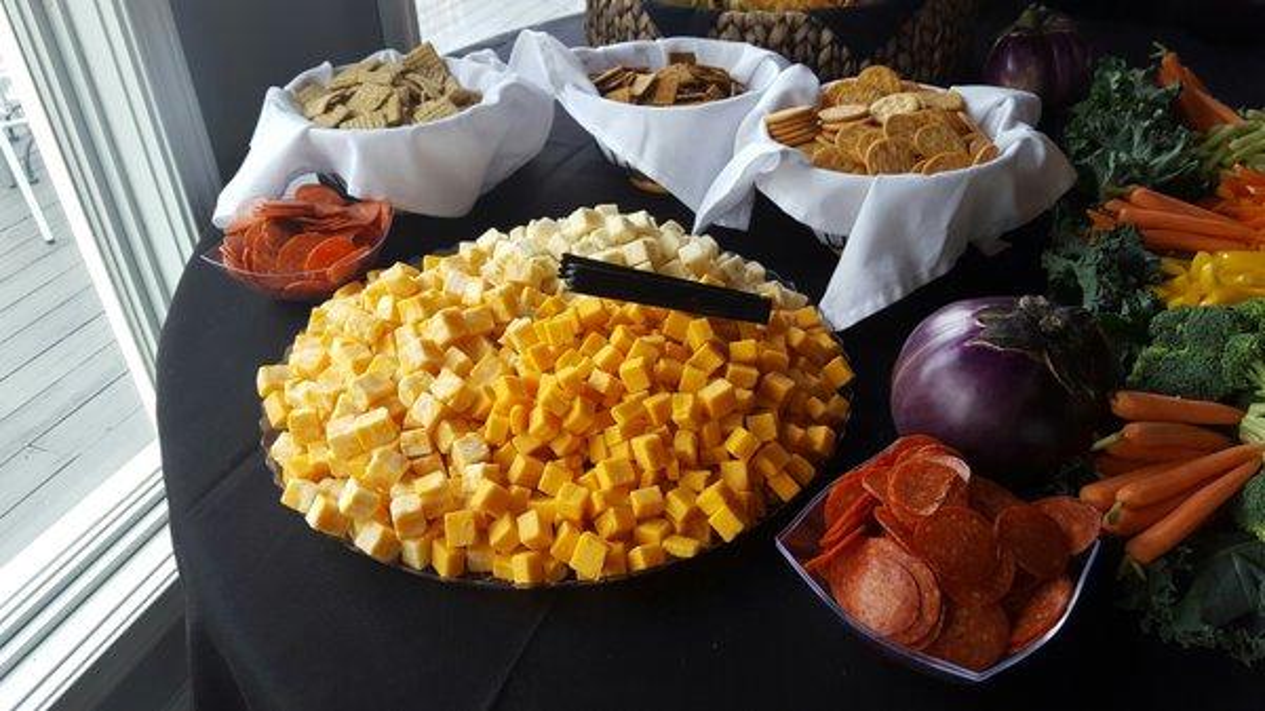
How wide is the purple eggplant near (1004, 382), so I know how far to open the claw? Just about 5.9 inches.
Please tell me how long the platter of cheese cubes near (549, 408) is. I make the platter of cheese cubes near (549, 408) about 15.7 inches.
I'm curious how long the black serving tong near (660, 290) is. 5.8 inches, roughly.
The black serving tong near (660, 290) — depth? The depth is 33.9 inches.
